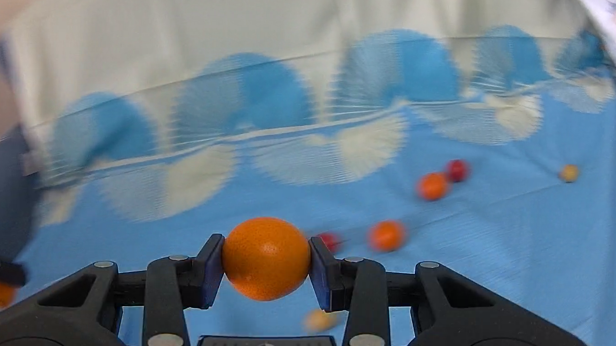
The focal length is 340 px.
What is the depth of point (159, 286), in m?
0.08
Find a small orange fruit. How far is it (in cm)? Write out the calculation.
Position in the image: (266, 256)
Endpoints: (222, 259), (310, 259)
Apparent size = 310 - 222 = 88 px
Actual size ≈ 3.1 cm
Depth = focal length * actual size / apparent size = 340 * 3.1 / 88 = 12.0 cm
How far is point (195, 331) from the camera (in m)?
0.33
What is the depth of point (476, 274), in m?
0.30
